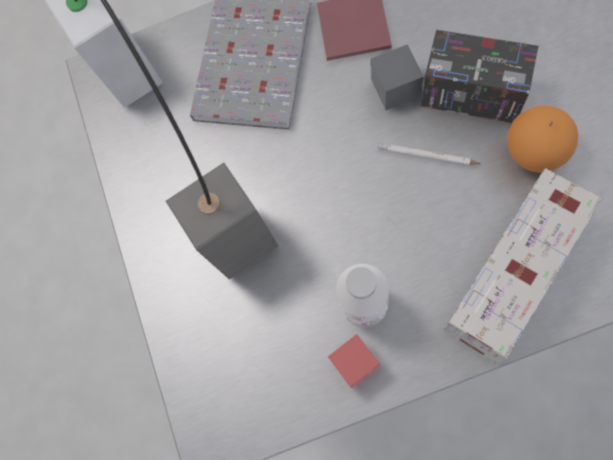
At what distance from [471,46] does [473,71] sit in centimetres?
3.4

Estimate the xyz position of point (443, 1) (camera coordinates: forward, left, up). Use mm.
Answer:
(836, -184, 306)

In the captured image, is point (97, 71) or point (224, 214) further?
point (97, 71)

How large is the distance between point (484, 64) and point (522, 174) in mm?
140

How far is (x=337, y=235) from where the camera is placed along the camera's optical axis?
2.496 ft

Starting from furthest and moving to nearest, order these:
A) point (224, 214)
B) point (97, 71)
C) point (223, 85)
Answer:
point (223, 85)
point (97, 71)
point (224, 214)

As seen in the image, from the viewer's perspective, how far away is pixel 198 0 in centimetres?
188.2

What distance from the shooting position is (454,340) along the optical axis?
2.327 feet

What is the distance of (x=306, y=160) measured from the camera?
79.4cm

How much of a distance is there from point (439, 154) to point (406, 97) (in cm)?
8.6

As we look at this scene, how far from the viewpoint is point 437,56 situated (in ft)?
2.39

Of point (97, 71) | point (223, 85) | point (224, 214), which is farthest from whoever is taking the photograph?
point (223, 85)

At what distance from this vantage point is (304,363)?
2.367 ft

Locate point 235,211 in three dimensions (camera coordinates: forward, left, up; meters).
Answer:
(0.629, 0.071, 0.019)

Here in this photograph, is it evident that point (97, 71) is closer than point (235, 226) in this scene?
No

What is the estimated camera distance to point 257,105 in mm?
805

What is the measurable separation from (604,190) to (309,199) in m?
0.35

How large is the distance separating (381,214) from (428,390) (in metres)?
0.21

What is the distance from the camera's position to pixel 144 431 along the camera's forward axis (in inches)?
60.47

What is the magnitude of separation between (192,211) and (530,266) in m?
0.36

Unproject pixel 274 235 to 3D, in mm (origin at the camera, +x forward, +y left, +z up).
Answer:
(770, 40, -6)

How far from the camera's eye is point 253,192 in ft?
2.59
